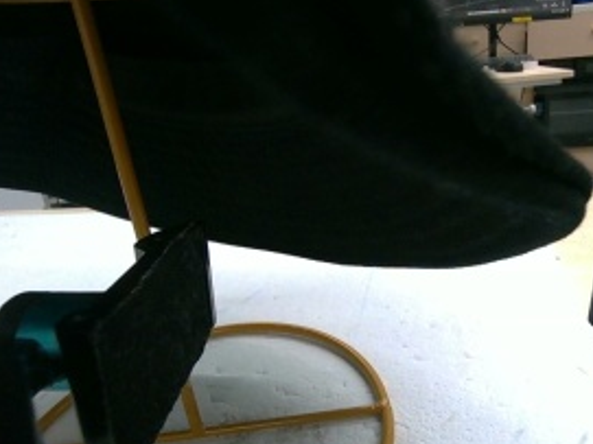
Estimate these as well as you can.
How far back from the lens is the spot at (517, 394)?
[1] 5.7 centimetres
[2] 11.1 centimetres
[3] 2.9 centimetres
[4] 21.7 centimetres

[4]

is the spot at (410, 442) nearer to camera compared to the spot at (526, 84)
[1] Yes
[2] No

[1]

How far is the spot at (574, 307) located from the spot at (517, 394)?
[1] 9.2 centimetres
[2] 18.4 centimetres

[1]

